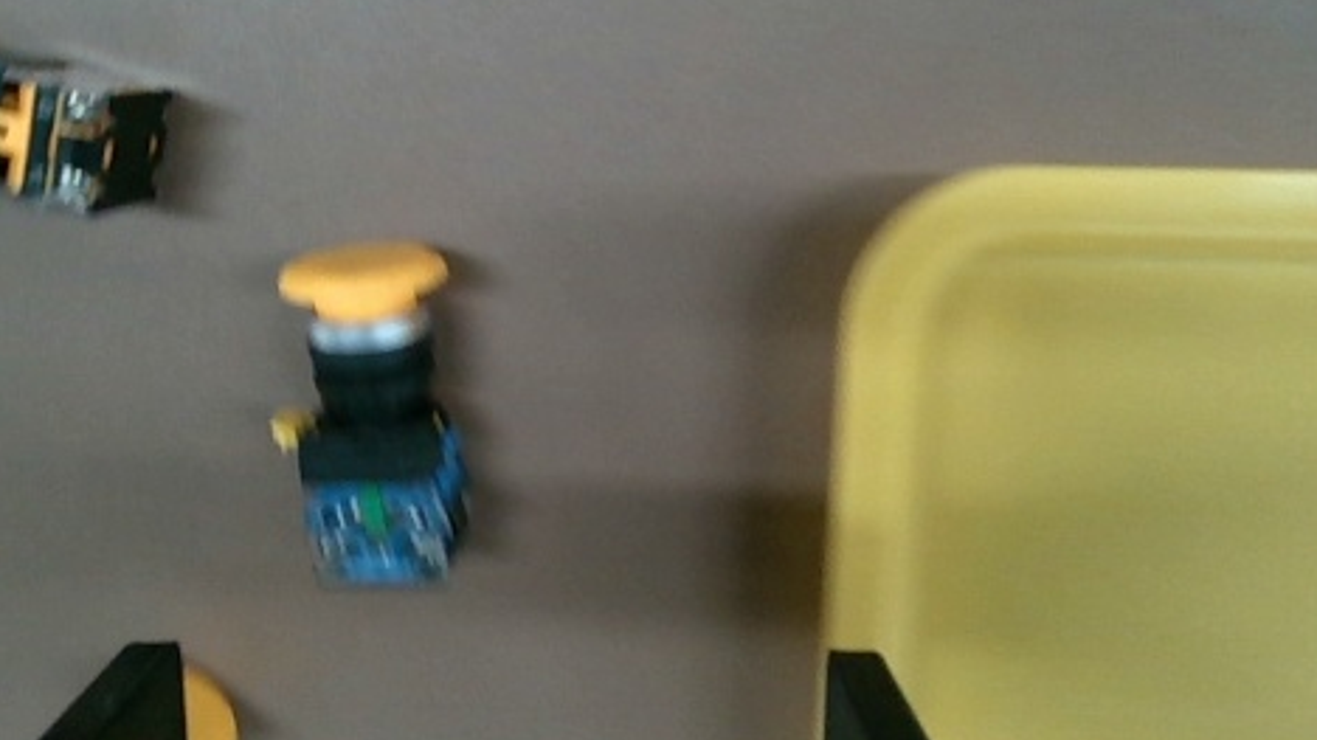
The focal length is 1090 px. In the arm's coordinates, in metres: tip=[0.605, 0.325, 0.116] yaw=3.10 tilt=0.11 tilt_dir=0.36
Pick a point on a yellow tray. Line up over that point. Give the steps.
Yellow tray: pixel (1155, 527)
Going straight down, the gripper lands at: (587, 446)
Gap right in the picture ≈ 0.140 m
Gap up in the picture ≈ -0.018 m
Picture right, in the arm's axes = (cos(yaw), sin(yaw)) = (cos(3.10), sin(3.10)) = (-0.999, 0.042)
Picture up, in the arm's axes = (-sin(yaw), cos(yaw)) = (-0.042, -0.999)
Move = gap right · picture right + gap up · picture up = 0.140 · (-0.999, 0.042) + (-0.018) · (-0.042, -0.999) = (-0.139, 0.024) m
New position = tip + move = (0.605, 0.325) + (-0.139, 0.024) = (0.466, 0.349) m
Length of the move = √((-0.139)² + 0.024²) = 0.141 m
Lined up to begin with (within 0.02 m)? 0.141 ≥ 0.02, so no
